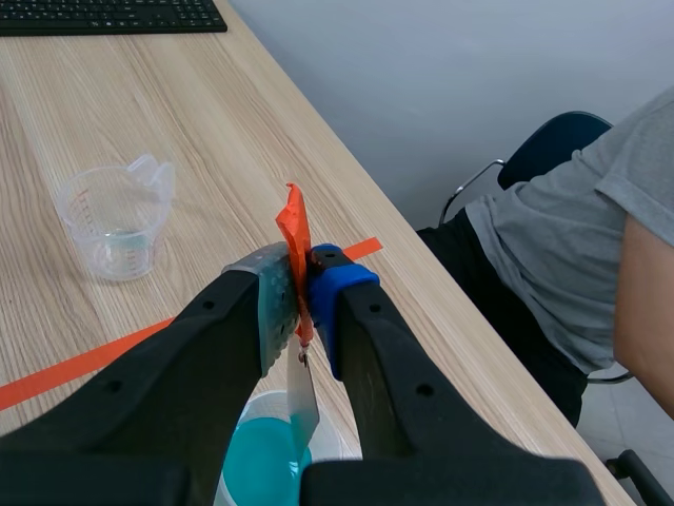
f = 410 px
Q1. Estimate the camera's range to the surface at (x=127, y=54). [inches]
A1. about 24.4 in

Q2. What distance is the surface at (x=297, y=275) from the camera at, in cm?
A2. about 12.3 cm

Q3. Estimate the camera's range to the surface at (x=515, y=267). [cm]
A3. about 73.9 cm

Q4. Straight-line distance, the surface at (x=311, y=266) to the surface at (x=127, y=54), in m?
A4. about 0.664 m

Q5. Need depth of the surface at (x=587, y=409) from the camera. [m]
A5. about 1.342 m

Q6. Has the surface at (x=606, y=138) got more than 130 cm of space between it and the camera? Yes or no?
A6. no

